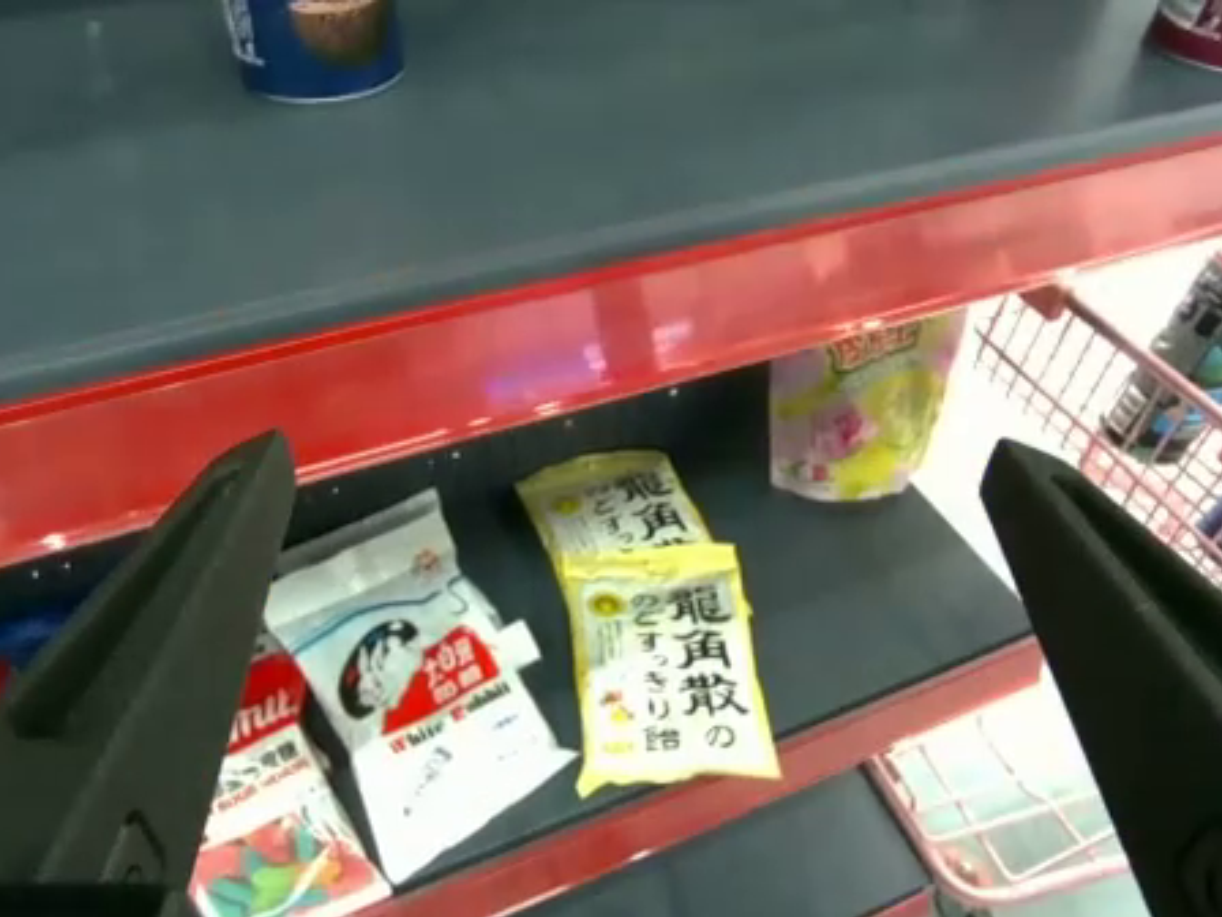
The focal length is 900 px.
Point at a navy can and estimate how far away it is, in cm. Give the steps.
Position in the image: (315, 45)
Endpoints: (235, 51), (402, 51)
Size in the image = 402 - 235 = 167 px
Actual size ≈ 6.5 cm
Depth = focal length * actual size / size in the image = 900 * 6.5 / 167 = 35.0 cm
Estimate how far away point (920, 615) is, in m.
0.687
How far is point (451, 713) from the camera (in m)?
0.586
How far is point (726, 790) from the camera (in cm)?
60.8
